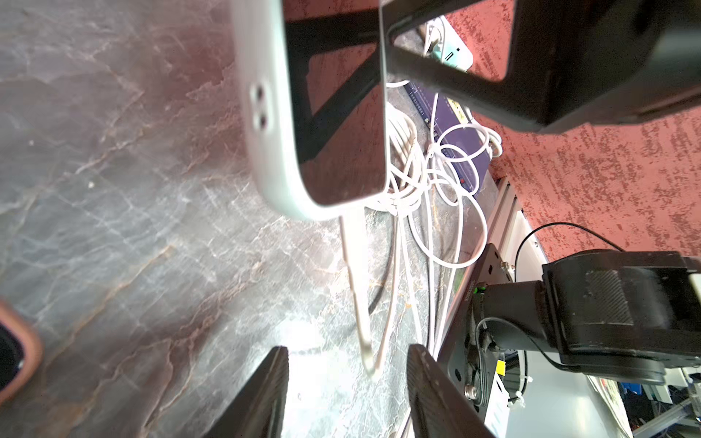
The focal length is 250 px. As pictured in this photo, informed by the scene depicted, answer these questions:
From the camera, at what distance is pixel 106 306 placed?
0.345 feet

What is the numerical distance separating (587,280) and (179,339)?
0.281 m

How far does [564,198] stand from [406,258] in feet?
1.333

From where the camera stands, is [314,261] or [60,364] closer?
[60,364]

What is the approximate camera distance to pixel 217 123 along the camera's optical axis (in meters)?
0.153

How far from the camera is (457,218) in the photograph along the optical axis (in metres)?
0.317

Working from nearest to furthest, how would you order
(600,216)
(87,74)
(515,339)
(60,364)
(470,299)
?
(60,364), (87,74), (515,339), (470,299), (600,216)

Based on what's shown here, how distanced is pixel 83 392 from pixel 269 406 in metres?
0.082

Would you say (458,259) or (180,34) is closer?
(180,34)

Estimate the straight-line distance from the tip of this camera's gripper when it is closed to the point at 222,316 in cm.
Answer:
7.5

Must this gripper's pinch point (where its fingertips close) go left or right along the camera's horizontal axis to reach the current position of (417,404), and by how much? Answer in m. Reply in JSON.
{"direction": "right", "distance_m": 0.024}

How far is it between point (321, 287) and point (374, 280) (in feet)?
0.167

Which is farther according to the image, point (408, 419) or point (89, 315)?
point (408, 419)

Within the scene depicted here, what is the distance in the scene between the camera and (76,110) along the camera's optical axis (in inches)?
4.56

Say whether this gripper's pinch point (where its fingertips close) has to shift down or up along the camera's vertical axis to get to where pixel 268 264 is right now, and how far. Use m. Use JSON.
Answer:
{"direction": "up", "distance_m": 0.023}

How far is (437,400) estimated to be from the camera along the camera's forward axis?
6.6 centimetres

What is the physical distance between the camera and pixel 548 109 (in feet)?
0.291

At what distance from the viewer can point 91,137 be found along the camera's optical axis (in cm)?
11.7

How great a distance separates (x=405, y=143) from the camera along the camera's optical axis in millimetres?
263

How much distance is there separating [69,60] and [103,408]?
149 millimetres

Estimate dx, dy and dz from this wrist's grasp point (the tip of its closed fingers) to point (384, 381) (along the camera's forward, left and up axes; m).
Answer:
(0.088, -0.027, -0.064)

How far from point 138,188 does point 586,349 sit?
306mm

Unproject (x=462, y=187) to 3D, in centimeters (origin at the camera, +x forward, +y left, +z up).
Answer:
(34.8, -16.1, 4.0)

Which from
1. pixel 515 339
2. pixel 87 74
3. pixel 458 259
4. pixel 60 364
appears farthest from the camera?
pixel 458 259

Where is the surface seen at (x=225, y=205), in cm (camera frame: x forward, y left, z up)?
(14.4, 7.2, 0.6)

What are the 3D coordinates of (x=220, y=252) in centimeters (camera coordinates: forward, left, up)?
(13.7, 7.1, -1.8)

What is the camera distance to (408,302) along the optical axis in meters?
0.221
